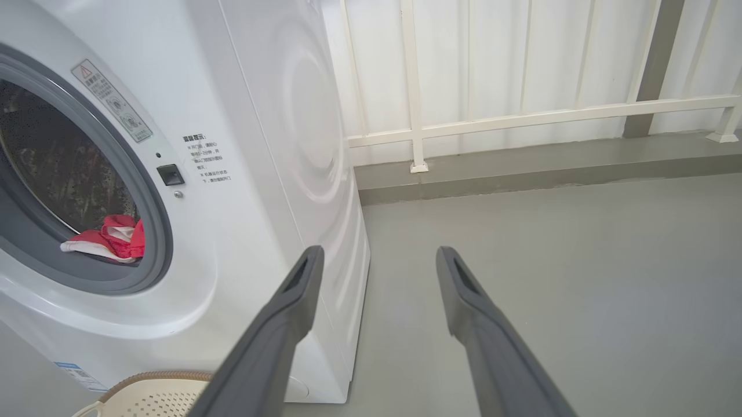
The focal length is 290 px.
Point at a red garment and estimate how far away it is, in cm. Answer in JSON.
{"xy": [117, 242], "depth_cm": 44.7}
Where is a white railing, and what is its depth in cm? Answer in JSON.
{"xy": [379, 138], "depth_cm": 102.5}
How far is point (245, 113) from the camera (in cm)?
26.6
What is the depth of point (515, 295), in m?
0.626
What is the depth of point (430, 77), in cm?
98.9
